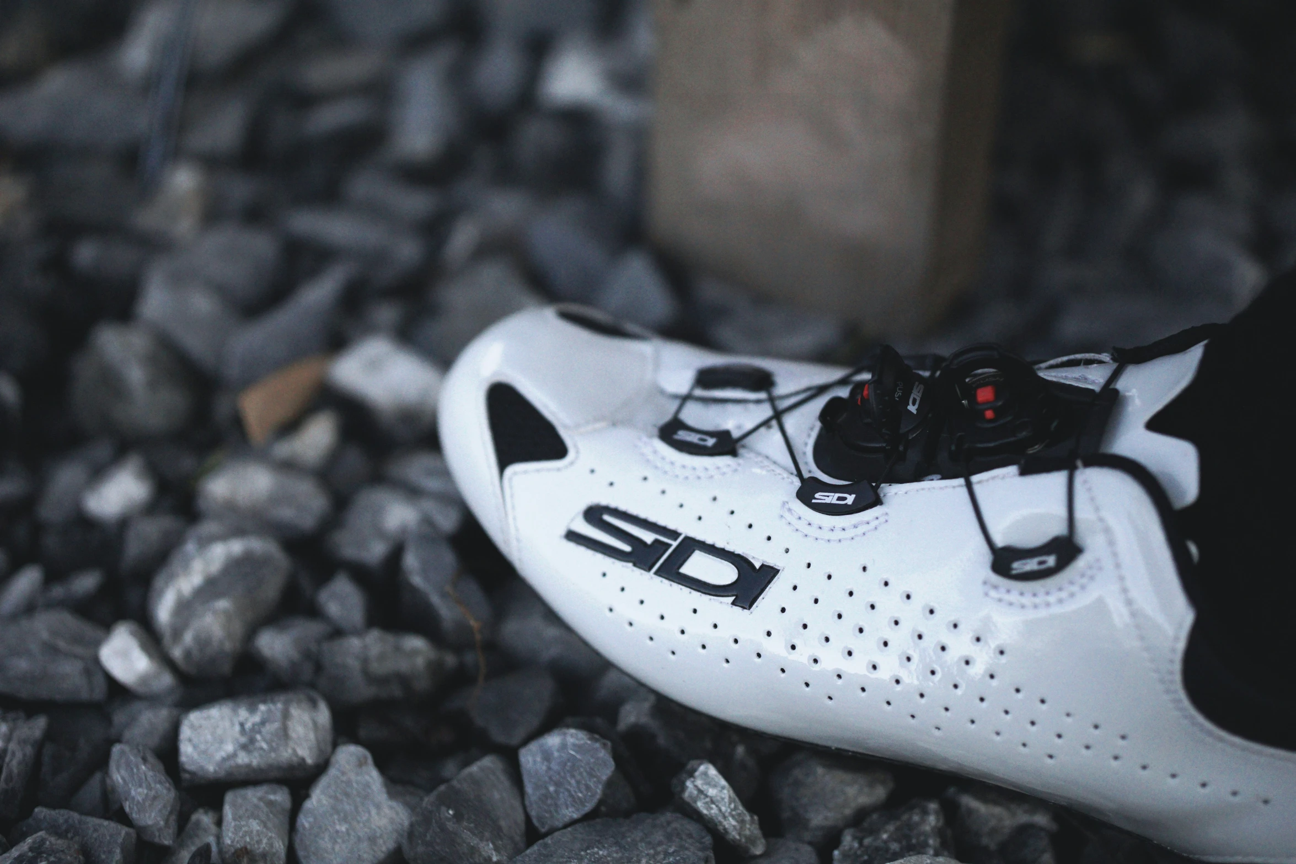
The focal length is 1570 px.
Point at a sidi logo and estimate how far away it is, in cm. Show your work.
Position in the image: (670, 553)
Opposite edges: (569, 530), (766, 587)
Size in the image = √((766 - 569)² + (587 - 530)²) = 205 px
Real size ≈ 5.1 cm
Distance from the camera = focal length × real size / size in the image = 1570 × 5.1 / 205 = 39.1 cm
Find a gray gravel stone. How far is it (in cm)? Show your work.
Position in the image: (256, 739)
Opposite edges: (180, 750), (332, 727)
Size in the image = √((332 - 180)² + (750 - 727)²) = 154 px
Real size ≈ 3.9 cm
Distance from the camera = focal length × real size / size in the image = 1570 × 3.9 / 154 = 39.8 cm
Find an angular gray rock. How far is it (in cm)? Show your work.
Position in the image: (215, 596)
Opposite edges: (174, 662), (254, 534)
Size in the image = √((254 - 174)² + (662 - 534)²) = 151 px
Real size ≈ 4.2 cm
Distance from the camera = focal length × real size / size in the image = 1570 × 4.2 / 151 = 43.7 cm
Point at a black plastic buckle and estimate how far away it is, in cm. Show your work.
Position in the image: (837, 496)
Opposite edges: (797, 494), (882, 500)
Size in the image = √((882 - 797)² + (500 - 494)²) = 85 px
Real size ≈ 2.1 cm
Distance from the camera = focal length × real size / size in the image = 1570 × 2.1 / 85 = 38.8 cm
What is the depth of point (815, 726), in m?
0.381
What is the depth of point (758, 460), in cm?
40.5
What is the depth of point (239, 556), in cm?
44.7
